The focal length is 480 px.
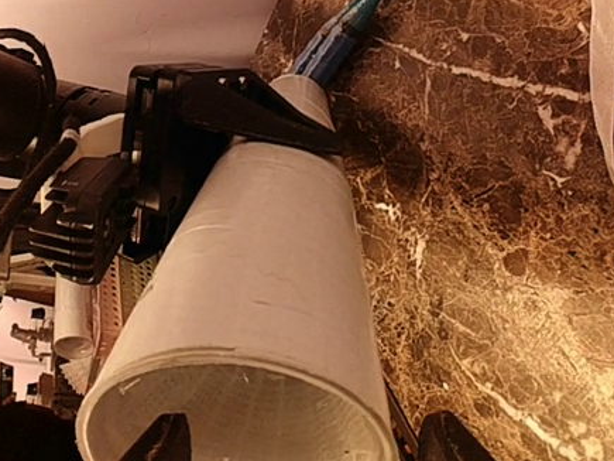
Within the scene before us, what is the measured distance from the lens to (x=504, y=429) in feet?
0.782

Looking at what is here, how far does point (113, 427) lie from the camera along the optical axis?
10.6 centimetres

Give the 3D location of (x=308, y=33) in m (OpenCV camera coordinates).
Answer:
(0.002, -0.216, 0.503)

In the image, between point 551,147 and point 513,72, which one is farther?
point 513,72

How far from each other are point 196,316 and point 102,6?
59.8 centimetres

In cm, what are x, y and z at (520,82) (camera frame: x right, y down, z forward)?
(12.7, -8.6, 26.0)

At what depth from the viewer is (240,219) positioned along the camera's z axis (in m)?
0.147

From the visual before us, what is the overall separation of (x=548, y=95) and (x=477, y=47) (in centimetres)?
7.1

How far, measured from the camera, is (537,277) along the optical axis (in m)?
0.238

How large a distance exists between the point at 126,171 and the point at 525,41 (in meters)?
0.237

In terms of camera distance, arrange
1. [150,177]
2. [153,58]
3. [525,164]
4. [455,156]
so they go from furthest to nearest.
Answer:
1. [153,58]
2. [455,156]
3. [525,164]
4. [150,177]

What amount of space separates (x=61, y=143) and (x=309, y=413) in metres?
0.133

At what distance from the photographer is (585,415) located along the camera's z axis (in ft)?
0.652

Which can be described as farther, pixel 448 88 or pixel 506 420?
pixel 448 88

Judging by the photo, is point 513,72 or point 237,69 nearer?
point 237,69

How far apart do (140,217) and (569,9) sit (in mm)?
262

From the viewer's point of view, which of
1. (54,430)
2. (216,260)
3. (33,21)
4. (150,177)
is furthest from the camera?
(54,430)

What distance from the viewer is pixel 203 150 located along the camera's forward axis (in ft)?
0.778

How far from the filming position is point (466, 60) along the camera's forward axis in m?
0.300

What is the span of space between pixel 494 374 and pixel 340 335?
0.183 m

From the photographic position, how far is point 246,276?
0.384 feet

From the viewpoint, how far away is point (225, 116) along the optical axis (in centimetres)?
21.5

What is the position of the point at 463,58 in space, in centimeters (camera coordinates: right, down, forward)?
(10.7, -11.5, 30.1)
